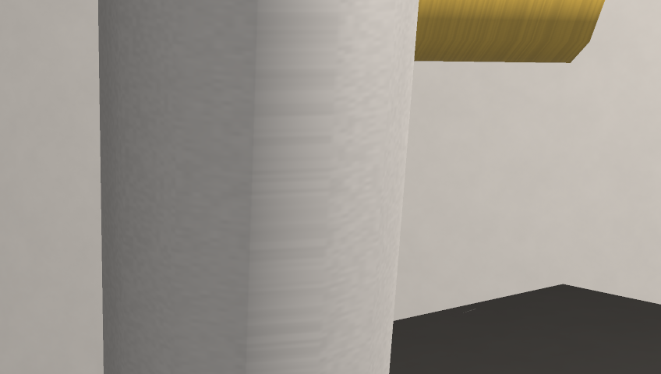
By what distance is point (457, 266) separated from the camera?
2.304 meters

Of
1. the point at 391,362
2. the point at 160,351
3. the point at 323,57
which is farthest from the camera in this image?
the point at 391,362

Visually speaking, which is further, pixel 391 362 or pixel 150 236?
pixel 391 362

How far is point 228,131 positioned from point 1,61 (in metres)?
2.369

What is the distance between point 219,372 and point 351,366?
0.089ft

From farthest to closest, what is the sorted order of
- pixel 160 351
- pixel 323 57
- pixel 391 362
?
1. pixel 391 362
2. pixel 160 351
3. pixel 323 57

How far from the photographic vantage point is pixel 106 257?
0.229 metres

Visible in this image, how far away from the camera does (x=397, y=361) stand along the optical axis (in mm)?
1034

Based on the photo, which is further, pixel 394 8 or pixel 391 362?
pixel 391 362

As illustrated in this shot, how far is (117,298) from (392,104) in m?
0.067

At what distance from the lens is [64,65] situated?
7.950ft

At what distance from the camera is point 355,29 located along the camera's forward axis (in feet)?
0.657

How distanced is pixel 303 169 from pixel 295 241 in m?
0.014

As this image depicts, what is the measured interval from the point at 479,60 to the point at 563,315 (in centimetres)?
86.1

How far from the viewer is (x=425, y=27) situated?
37.5 cm

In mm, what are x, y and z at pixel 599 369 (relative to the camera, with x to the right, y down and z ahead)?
(241, 164, 1020)

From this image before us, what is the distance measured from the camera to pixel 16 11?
2.430m

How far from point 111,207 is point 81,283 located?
7.611 ft

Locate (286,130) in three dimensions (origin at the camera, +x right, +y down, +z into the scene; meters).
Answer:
(-0.008, -0.010, 0.201)

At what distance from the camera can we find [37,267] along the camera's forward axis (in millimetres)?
2495

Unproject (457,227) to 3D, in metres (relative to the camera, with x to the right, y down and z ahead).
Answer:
(0.257, 0.081, 2.294)

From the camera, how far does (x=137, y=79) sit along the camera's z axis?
205 mm

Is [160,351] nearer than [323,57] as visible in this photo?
No
